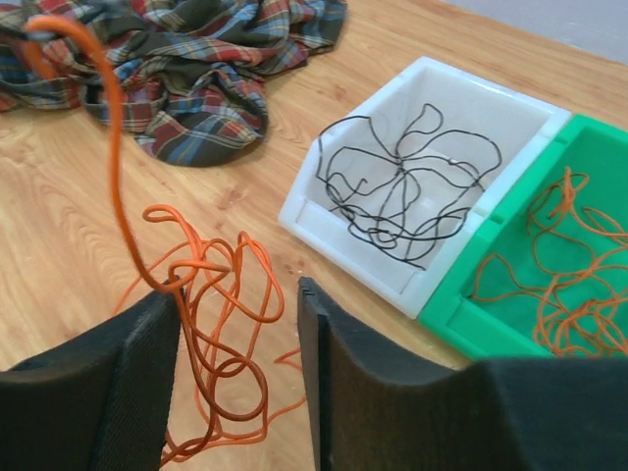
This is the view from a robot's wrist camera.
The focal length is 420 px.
How wide is the white bin, so I know how far to open the claw? Answer in a sentence.

It's about 12 centimetres across.

At what distance from the camera does the plaid cloth appear? Answer in a sentence.

The depth is 40 centimetres.

Can you tell how far the white bin is from the camera? Tell me briefly.

Maybe 35 centimetres.

